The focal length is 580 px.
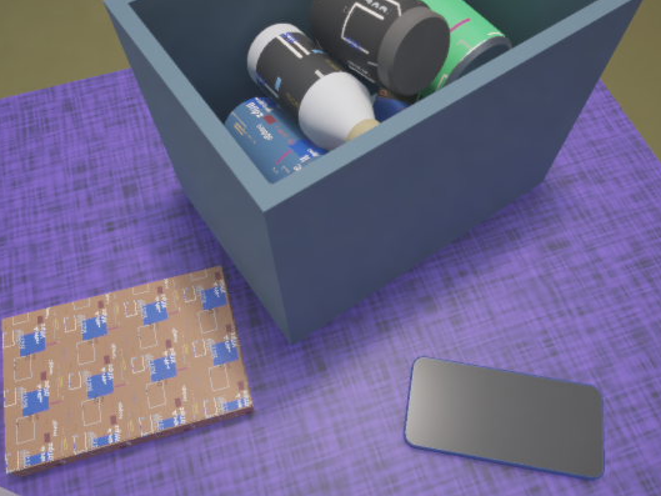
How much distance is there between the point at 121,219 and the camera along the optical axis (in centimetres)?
56.6

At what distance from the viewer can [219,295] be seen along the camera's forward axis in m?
0.50

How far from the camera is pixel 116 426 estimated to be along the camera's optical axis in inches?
17.70

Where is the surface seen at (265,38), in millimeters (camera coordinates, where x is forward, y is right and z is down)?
(458, -50, -163)

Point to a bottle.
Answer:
(310, 86)

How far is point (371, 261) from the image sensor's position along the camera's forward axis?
1.519 feet

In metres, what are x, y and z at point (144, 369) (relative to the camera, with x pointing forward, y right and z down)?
(0.472, -0.153, 0.100)

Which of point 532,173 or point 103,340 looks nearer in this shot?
point 103,340

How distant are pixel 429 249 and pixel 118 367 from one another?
0.29 metres

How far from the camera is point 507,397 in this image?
18.53 inches

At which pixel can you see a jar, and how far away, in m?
(379, 31), 0.384 m

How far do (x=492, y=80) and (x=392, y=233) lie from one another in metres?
0.14

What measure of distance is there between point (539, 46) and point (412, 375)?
0.874 feet

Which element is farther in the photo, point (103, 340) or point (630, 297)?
point (630, 297)

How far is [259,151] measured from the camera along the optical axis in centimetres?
44.6

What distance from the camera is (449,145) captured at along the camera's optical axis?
386mm

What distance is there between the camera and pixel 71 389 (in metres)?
0.46

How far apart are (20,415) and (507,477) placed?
1.276 feet

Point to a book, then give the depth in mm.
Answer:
[120, 370], 471 mm
